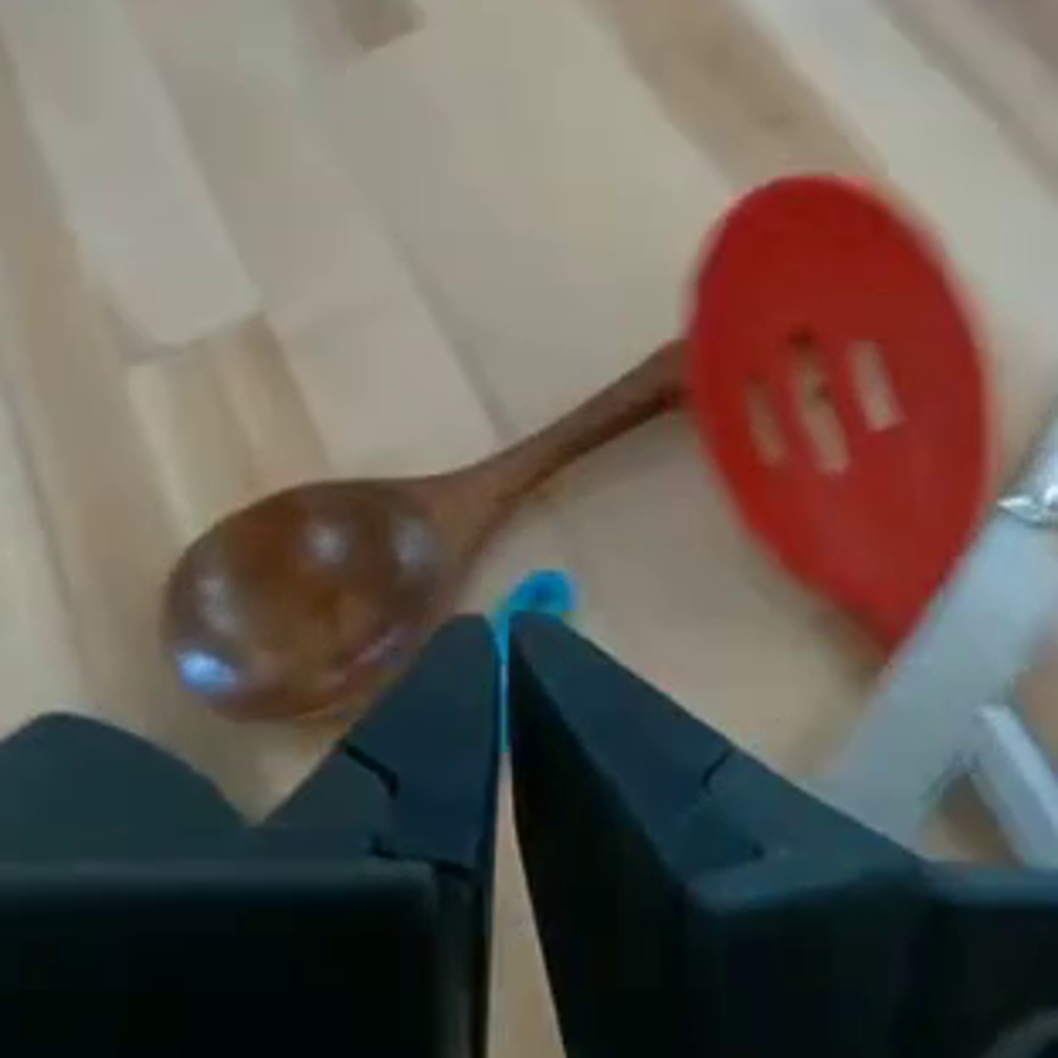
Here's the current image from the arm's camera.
If the red slotted spoon near column 832, row 354 is the target, which direction of camera turn would correct the aim, right or left? right
Would a person facing the camera see the red slotted spoon near column 832, row 354 to the right of the small brown wooden spoon near column 313, row 584? no
